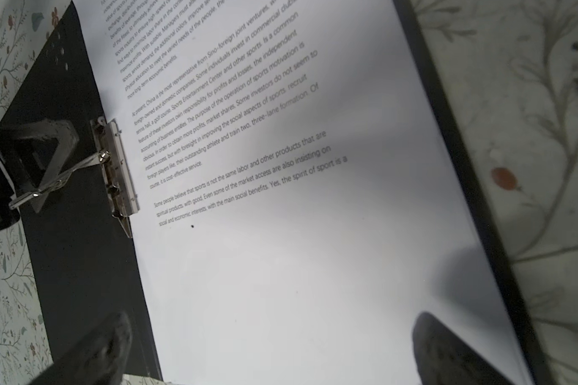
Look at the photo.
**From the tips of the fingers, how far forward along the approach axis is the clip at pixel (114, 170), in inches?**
Roughly 5.6 in ahead of the tips.

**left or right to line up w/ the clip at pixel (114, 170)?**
For the clip at pixel (114, 170), it's left.

